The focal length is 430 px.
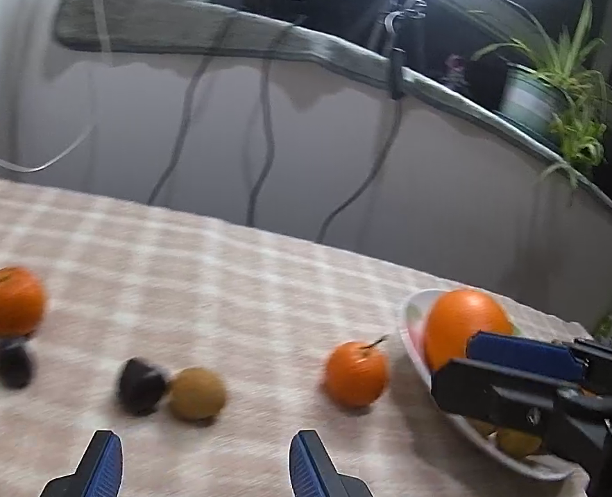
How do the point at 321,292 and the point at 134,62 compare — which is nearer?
the point at 321,292

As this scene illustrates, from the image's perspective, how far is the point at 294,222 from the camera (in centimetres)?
60.1

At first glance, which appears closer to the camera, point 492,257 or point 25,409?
point 25,409

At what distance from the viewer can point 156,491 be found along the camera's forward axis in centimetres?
14.4

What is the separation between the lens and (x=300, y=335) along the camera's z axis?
0.276m

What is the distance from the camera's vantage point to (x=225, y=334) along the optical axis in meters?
0.250

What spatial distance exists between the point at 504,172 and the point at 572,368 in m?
0.513

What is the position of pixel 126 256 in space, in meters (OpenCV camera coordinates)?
(-0.125, 0.003, 0.281)

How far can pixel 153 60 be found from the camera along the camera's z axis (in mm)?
457

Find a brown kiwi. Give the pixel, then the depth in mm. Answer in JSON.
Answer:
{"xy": [197, 393], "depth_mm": 182}

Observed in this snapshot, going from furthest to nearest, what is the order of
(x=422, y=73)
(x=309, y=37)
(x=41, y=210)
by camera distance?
(x=422, y=73) > (x=309, y=37) > (x=41, y=210)

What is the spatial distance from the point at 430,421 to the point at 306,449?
177mm

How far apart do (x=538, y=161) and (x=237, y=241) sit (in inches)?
20.70

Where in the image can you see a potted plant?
(541, 85)

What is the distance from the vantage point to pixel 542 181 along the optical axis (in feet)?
2.069

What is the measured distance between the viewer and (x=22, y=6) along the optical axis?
371mm

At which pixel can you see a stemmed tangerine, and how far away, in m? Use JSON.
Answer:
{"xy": [355, 372], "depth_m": 0.225}

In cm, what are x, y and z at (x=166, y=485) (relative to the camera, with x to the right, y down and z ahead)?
(-5.5, 9.7, 14.9)

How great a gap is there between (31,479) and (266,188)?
0.481 meters

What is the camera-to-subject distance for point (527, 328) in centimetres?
44.7

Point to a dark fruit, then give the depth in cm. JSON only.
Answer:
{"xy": [139, 385], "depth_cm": 17.6}
